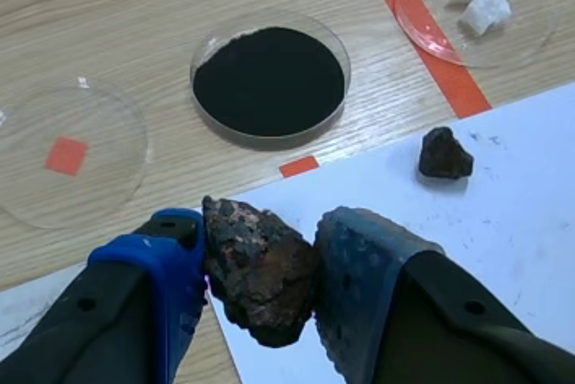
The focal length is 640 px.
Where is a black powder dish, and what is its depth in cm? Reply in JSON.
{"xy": [272, 78], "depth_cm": 36.0}
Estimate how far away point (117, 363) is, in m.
0.106
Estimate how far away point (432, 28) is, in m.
0.371
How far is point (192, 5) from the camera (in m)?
0.390
